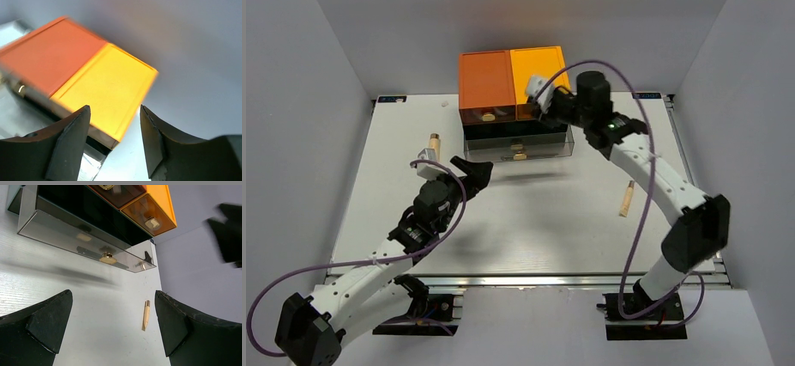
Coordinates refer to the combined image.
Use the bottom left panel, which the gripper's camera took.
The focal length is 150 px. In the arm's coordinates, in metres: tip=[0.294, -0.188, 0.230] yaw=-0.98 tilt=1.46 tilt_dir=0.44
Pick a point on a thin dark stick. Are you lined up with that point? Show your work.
Thin dark stick: at (86, 251)
Going straight down, the gripper lands at: (22, 320)
Error right in the picture: about 0.038 m
Error up in the picture: about 0.129 m
Picture right, in the arm's axes = (cos(yaw), sin(yaw)) = (cos(-0.98), sin(-0.98)) = (0.557, -0.830)
Picture up, in the arm's axes = (-sin(yaw), cos(yaw)) = (0.830, 0.557)
Move = error right * picture right + error up * picture up = 0.038 * (0.557, -0.830) + 0.129 * (0.830, 0.557) = (0.128, 0.040) m
Goal = tip + move = (0.294, -0.188) + (0.128, 0.040) = (0.422, -0.148) m
Distance to move = sqrt(0.128^2 + 0.040^2) = 0.134 m
Lined up (within 0.02 m)? 0.134 >= 0.02, so no
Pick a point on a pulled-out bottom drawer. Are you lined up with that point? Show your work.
Pulled-out bottom drawer: at (81, 241)
Going straight down, the gripper lands at: (22, 320)
Error right in the picture: about 0.009 m
Error up in the picture: about 0.120 m
Picture right, in the arm's axes = (cos(yaw), sin(yaw)) = (cos(-0.98), sin(-0.98)) = (0.557, -0.830)
Picture up, in the arm's axes = (-sin(yaw), cos(yaw)) = (0.830, 0.557)
Move = error right * picture right + error up * picture up = 0.009 * (0.557, -0.830) + 0.120 * (0.830, 0.557) = (0.105, 0.059) m
Goal = tip + move = (0.294, -0.188) + (0.105, 0.059) = (0.399, -0.129) m
Distance to move = sqrt(0.105^2 + 0.059^2) = 0.120 m
Lined up (within 0.02 m)? 0.120 >= 0.02, so no
